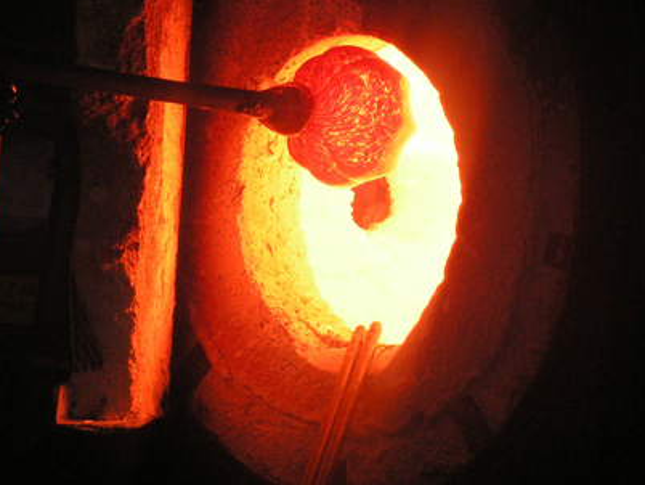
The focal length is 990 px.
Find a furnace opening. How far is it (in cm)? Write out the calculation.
Location: (348, 232)
Endpoints: (307, 357), (406, 58)
Size in pixels = √((406 − 307)² + (357 − 58)²) = 315 px
True size ≈ 34.6 cm
Depth = focal length × true size / size in pixels = 990 × 34.6 / 315 = 108.7 cm
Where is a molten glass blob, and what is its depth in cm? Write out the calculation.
Location: (352, 116)
Endpoints: (347, 185), (358, 47)
Size in pixels = √((358 − 347)² + (185 − 47)²) = 138 px
True size ≈ 12.4 cm
Depth = focal length × true size / size in pixels = 990 × 12.4 / 138 = 89.0 cm
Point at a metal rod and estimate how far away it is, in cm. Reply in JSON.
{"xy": [191, 95], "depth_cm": 81.7}
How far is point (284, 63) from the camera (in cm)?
92.3
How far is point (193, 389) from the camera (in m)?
0.987
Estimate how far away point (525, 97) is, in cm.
70.6
